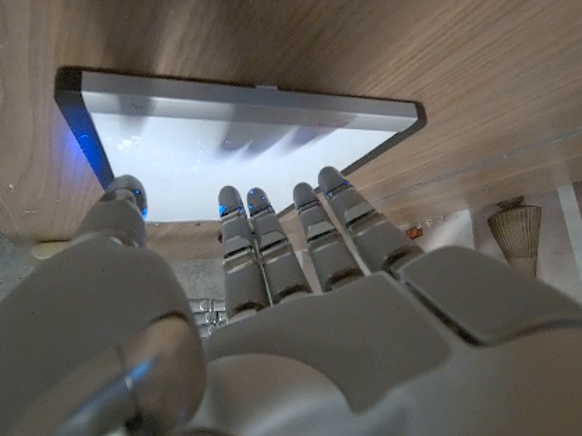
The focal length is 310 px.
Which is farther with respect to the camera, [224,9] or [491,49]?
[491,49]

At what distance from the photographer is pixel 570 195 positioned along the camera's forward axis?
1.756 ft

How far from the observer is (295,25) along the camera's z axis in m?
0.16

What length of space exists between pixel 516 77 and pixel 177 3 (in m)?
0.26

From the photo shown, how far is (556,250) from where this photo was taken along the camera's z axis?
1.808 feet

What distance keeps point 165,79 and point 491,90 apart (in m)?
0.26

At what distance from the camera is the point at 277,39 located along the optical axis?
0.556ft

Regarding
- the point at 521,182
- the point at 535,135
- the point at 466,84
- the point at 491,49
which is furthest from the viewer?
the point at 521,182

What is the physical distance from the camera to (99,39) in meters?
0.14

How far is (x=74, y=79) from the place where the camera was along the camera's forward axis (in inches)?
6.12

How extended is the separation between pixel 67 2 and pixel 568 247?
0.68 meters

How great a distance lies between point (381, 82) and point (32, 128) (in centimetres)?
25.2

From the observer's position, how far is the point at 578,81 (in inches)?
11.31

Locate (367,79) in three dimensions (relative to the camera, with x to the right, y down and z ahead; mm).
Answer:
(51, -88, 223)

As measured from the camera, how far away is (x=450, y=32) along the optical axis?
0.637 ft

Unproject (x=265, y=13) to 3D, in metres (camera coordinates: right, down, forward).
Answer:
(-0.013, -0.093, 0.152)

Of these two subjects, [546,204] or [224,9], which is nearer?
[224,9]

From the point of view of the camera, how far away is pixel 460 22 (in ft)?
0.61

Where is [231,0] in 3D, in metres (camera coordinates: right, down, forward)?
(-0.028, -0.092, 0.140)

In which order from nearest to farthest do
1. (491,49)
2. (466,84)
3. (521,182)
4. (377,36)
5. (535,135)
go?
(377,36) → (491,49) → (466,84) → (535,135) → (521,182)

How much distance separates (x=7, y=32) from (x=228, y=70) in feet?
0.36

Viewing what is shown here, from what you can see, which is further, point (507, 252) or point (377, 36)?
point (507, 252)

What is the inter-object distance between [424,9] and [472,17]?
1.36 inches
